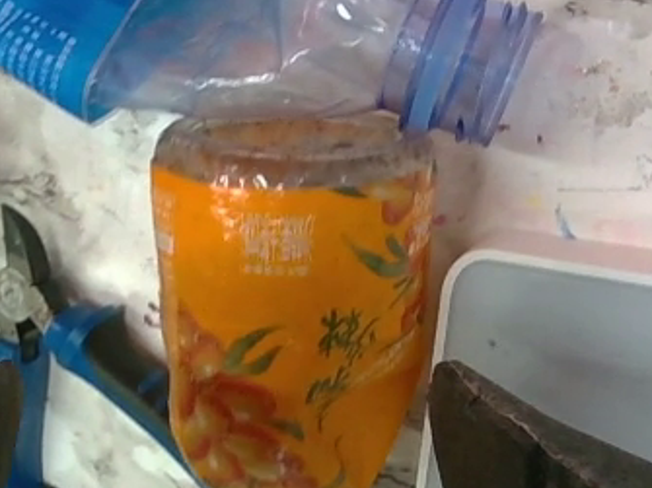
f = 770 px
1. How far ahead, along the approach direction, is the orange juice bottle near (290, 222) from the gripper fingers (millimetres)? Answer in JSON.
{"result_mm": 20}
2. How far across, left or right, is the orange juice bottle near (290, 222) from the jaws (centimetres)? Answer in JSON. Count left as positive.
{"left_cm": -1.3}
